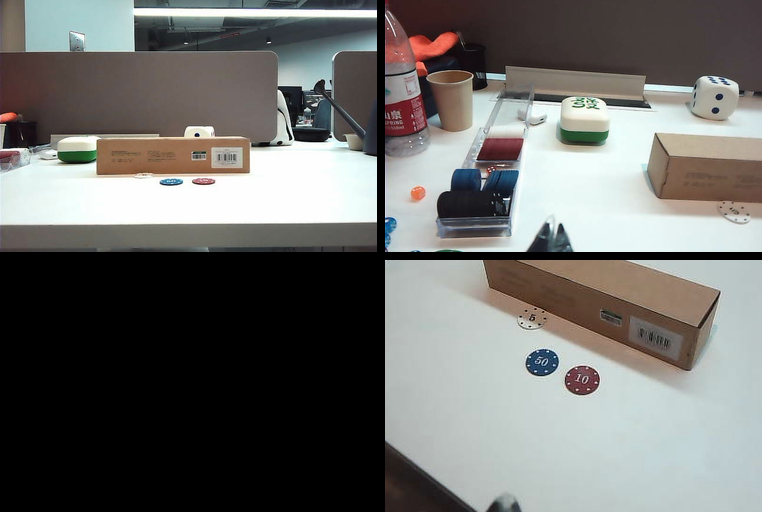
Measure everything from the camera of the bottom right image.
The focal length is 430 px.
How much do the fingers need to go left or right to get in line with the red chip at (583, 380)? Tell me briefly. Answer: 4.5 cm right to line up with the red chip at (583, 380).
What lateral offset do the fingertips have to make up to be aligned with the rectangular box at (605, 291)? Tell me briefly. Answer: About 6.7 cm right, I think.
how far is the hand from the barcode label at (654, 337) at the finger tips
Tell me briefly. Answer: 39.5 cm from the fingertips.
